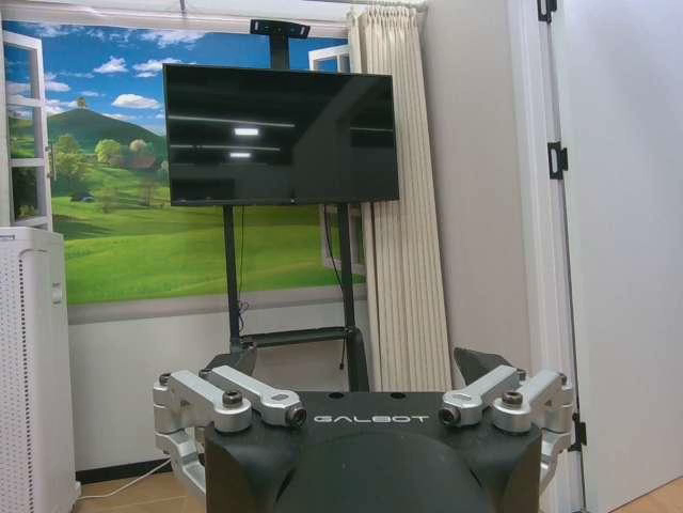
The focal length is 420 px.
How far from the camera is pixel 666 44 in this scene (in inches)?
60.18

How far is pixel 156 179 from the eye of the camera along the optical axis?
1.87m

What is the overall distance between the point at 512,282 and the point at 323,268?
86.1 cm

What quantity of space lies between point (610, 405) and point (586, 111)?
1009mm

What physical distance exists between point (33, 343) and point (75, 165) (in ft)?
2.81

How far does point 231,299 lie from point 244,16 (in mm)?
1327

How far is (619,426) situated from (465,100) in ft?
4.45

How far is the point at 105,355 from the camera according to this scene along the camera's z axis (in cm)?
181.3

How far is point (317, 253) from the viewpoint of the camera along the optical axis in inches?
79.44

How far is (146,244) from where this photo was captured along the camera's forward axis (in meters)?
1.86

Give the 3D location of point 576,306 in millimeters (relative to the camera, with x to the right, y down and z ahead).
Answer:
(812, 157, 1401)

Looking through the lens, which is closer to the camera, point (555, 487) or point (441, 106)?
point (555, 487)

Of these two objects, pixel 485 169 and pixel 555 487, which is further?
pixel 485 169

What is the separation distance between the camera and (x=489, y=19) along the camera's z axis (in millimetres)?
1574

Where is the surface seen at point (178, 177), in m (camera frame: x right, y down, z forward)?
(-0.618, -0.321, 1.635)

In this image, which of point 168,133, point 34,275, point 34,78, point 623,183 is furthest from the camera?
point 34,78

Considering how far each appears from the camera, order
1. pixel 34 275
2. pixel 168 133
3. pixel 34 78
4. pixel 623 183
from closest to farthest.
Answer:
1. pixel 34 275
2. pixel 623 183
3. pixel 168 133
4. pixel 34 78

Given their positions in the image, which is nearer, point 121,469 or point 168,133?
point 168,133

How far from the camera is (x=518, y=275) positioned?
1516 millimetres

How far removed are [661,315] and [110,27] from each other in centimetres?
252.6

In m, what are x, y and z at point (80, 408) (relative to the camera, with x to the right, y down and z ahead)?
(-1.099, 0.641, 1.781)

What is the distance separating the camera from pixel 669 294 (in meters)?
1.51

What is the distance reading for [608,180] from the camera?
1.44m
